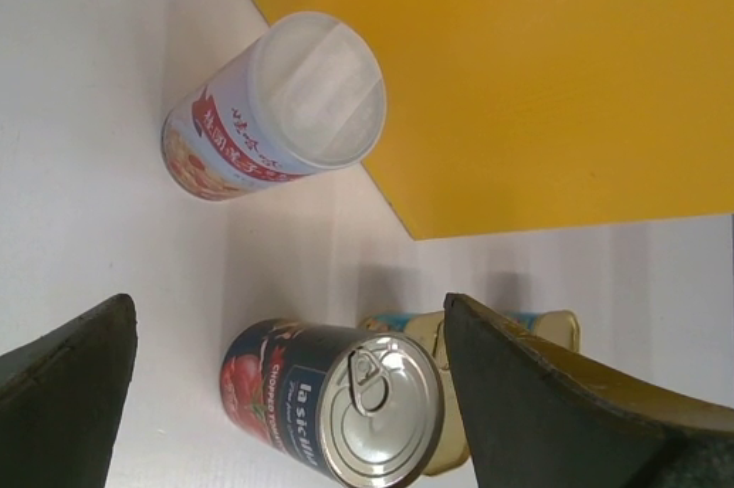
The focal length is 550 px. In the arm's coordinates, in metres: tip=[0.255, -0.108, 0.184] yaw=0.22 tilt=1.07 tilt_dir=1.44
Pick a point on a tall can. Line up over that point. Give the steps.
Tall can: at (294, 109)
Where the gripper would land: (124, 300)
Offset right in the image ~ 0.035 m
Offset up in the image ~ 0.076 m
Image right, in the arm's axes = (cos(yaw), sin(yaw)) = (cos(0.22), sin(0.22)) = (0.976, 0.218)
Image up, in the arm's axes = (-sin(yaw), cos(yaw)) = (-0.218, 0.976)
Move = offset right * image right + offset up * image up = 0.035 * (0.976, 0.218) + 0.076 * (-0.218, 0.976) = (0.018, 0.082) m
Target = tip + move = (0.255, -0.108) + (0.018, 0.082) = (0.273, -0.026) m
Distance to move = sqrt(0.018**2 + 0.082**2) = 0.084 m
Lined up before moving (within 0.02 m)? 0.084 >= 0.02, so no
